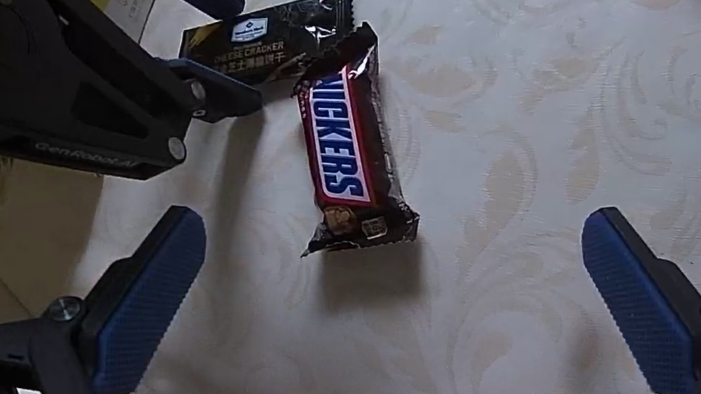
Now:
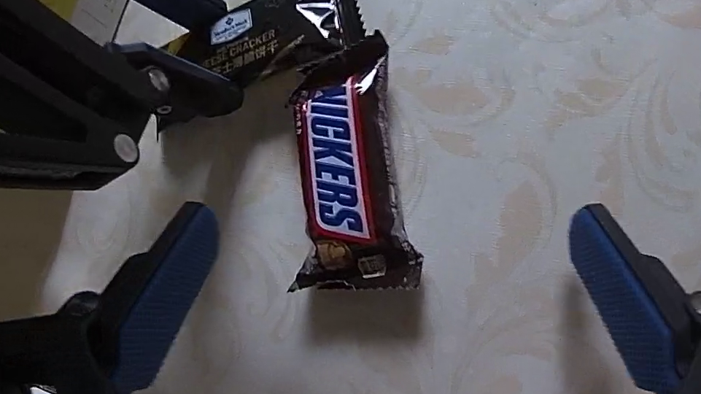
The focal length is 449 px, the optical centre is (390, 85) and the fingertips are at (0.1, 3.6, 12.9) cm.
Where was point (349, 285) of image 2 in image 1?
[355, 244]
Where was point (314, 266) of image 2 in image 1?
[323, 232]
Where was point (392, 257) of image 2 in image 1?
[391, 218]
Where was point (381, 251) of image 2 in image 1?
[382, 213]
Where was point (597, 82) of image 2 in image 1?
[571, 60]
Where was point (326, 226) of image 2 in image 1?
[331, 194]
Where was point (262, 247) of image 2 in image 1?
[276, 221]
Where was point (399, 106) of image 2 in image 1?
[393, 90]
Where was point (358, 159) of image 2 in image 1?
[356, 133]
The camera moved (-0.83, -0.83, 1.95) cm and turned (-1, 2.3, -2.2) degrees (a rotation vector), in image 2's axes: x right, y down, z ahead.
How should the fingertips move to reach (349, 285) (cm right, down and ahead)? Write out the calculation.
Match in image 1: (355, 244)
Lens distortion: too large to triangulate
Depth by eye ≈ 12.2 cm
Right of the camera ≈ -1.2 cm
Down from the camera ≈ 5.9 cm
Offset = (right, down, depth) − fingertips = (-1.2, 5.9, 12.2) − (0.1, 3.6, 12.9) = (-1.3, 2.3, -0.7) cm
Would closing now pinch that exact spot? no
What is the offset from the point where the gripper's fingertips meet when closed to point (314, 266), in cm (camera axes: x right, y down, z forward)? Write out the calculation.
Match in image 1: (323, 232)
Lens distortion: too large to triangulate
Depth by eye ≈ 12.8 cm
Right of the camera ≈ -2.3 cm
Down from the camera ≈ 5.5 cm
Offset = (right, down, depth) − fingertips = (-2.3, 5.5, 12.8) − (0.1, 3.6, 12.9) = (-2.4, 1.9, -0.1) cm
Would closing now pinch that exact spot? maybe
